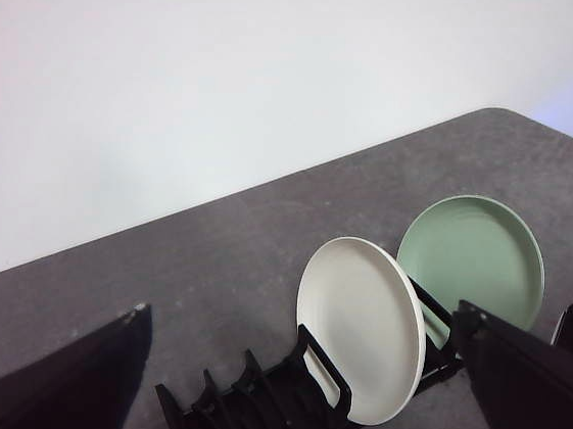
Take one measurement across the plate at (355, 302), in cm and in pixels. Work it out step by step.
Physical size ≈ 18.8 cm
Edge pixels: (323, 245), (406, 401)
Size in the image = √((406 - 323)² + (401 - 245)²) = 177 px
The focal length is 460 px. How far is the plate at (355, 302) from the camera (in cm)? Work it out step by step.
Depth = focal length × physical size / size in the image = 460 × 18.8 / 177 = 48.9 cm
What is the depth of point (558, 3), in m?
1.064
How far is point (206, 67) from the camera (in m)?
0.761
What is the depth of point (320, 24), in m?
0.815
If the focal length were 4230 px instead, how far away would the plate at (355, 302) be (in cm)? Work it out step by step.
Depth = focal length × physical size / size in the image = 4230 × 18.8 / 177 = 449.3 cm
